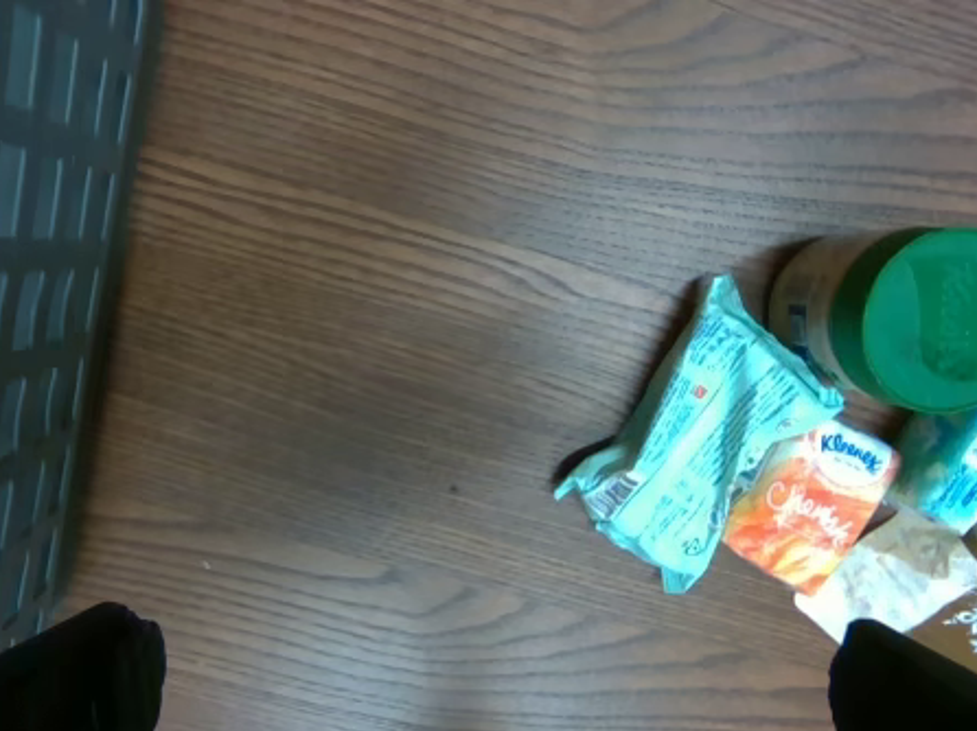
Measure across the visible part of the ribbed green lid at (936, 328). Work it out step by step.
Real size ≈ 6.3 cm
Opposite edges: (936, 230), (936, 412)
Apparent size = 412 - 230 = 182 px
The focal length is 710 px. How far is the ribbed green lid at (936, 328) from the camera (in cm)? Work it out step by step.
Depth = focal length × real size / apparent size = 710 × 6.3 / 182 = 24.6 cm
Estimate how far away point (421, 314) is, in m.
0.324
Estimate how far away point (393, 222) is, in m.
0.317
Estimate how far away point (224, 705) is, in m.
0.356
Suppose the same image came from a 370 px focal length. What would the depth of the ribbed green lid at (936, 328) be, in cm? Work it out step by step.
Depth = focal length × real size / apparent size = 370 × 6.3 / 182 = 12.8 cm
